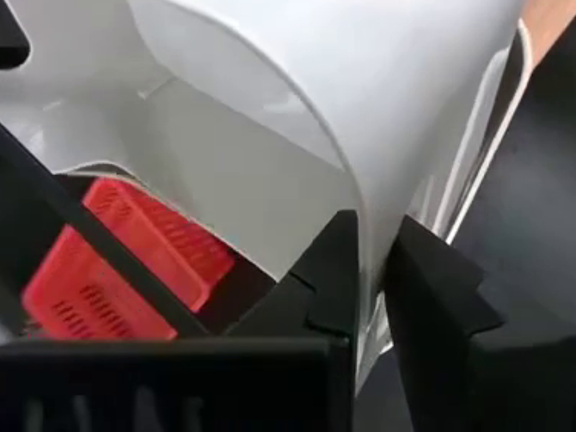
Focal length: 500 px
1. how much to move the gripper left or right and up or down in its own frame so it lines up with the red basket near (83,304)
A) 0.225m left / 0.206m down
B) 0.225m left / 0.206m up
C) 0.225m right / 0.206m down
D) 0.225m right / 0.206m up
A)
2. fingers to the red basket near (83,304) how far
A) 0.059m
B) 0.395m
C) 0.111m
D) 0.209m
B)
